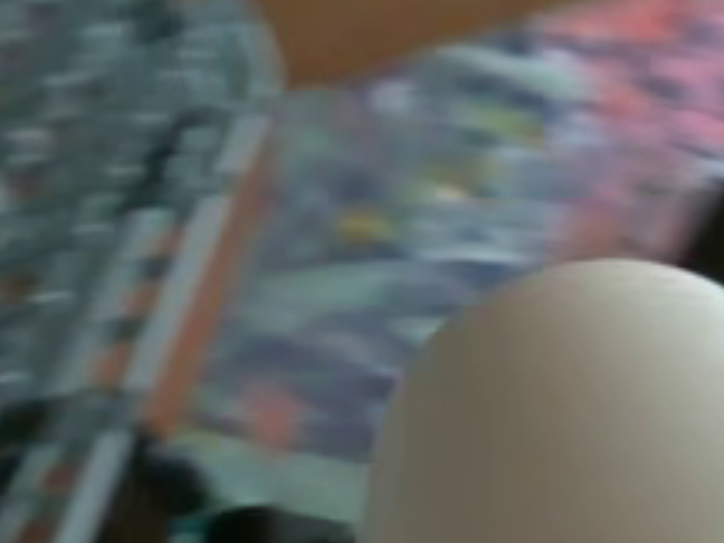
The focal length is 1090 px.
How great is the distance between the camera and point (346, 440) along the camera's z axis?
1153mm

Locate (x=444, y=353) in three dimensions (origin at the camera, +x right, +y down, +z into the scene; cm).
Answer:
(0.9, 1.0, 12.5)

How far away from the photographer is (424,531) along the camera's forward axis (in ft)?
0.29

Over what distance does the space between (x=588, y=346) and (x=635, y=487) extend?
0.097ft

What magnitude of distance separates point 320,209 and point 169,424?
0.36 meters

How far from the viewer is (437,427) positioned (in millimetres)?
107

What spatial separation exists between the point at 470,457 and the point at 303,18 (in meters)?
0.81

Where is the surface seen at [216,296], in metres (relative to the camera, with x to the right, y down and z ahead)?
(-0.106, 0.020, 0.788)

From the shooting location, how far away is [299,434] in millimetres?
1157

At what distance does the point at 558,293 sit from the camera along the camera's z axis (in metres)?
0.12

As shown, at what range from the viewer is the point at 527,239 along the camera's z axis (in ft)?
3.20

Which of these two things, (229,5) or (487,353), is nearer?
(487,353)

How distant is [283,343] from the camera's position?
42.85 inches

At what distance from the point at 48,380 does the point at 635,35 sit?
543 millimetres

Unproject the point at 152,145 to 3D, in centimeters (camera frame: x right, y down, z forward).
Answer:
(-13.6, -8.0, 71.4)

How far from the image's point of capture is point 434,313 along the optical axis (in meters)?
1.04

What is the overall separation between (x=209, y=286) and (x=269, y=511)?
33.6cm

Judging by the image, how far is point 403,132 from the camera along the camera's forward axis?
93.7 centimetres

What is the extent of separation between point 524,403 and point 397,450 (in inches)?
0.68
